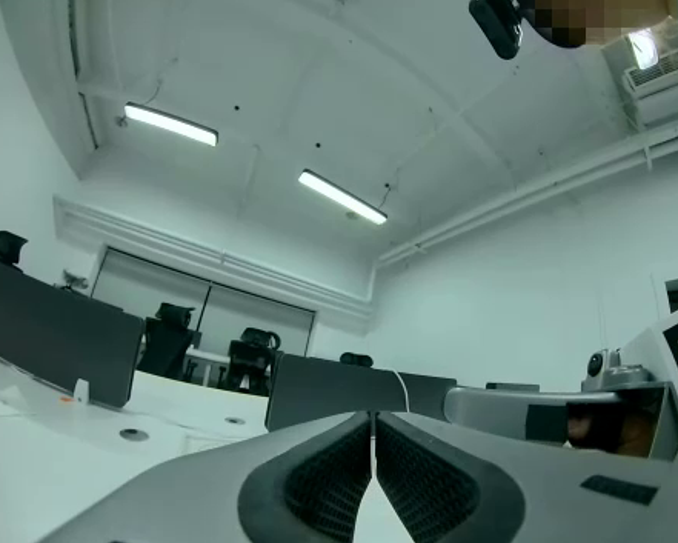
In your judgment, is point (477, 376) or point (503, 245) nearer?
point (477, 376)

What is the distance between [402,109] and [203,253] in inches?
115.24

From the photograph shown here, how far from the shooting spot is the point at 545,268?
6.018ft

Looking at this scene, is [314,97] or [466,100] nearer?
[466,100]

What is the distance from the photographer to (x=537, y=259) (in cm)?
193.4

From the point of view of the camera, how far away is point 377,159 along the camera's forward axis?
2.78 m

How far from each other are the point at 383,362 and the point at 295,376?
10.357 ft

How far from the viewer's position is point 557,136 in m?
1.66

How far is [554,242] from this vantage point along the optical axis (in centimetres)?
181.7

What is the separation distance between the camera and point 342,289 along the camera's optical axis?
3974 mm

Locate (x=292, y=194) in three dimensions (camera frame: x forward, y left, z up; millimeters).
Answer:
(3543, 714, 1179)

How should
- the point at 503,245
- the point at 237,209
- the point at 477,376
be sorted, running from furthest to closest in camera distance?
the point at 237,209 > the point at 503,245 > the point at 477,376

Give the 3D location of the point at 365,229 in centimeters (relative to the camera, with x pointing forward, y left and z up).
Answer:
(403.0, -44.5, 72.9)

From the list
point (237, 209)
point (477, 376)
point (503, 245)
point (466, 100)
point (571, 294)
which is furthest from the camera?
point (237, 209)

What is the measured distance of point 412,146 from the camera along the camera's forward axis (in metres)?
2.48

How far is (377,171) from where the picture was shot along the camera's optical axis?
2.96 m

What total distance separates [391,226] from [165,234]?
3279mm

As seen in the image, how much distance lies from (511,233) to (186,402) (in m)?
3.20

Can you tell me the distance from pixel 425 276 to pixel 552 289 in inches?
71.92

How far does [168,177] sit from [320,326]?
3398mm

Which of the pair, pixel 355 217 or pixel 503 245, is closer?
pixel 503 245

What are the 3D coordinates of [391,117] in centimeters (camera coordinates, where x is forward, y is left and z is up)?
(223.4, -50.6, 164.8)

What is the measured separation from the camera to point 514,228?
7.543 feet
